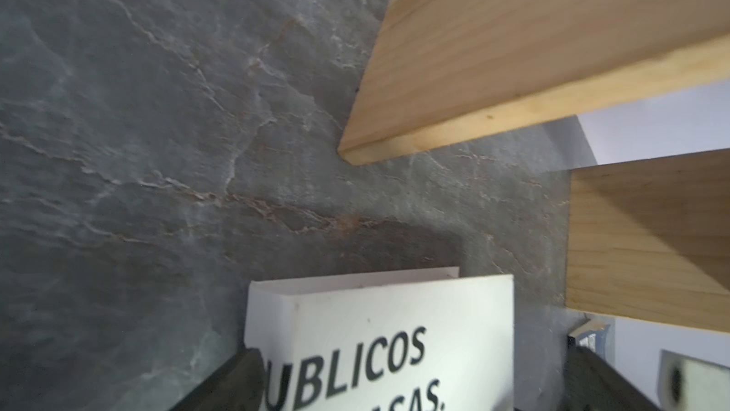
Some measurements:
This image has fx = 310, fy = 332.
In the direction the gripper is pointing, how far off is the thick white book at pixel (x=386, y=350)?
2.7 cm
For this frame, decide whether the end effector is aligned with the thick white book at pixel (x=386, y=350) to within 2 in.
yep
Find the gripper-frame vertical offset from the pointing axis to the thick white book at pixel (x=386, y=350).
down: 2.7 cm
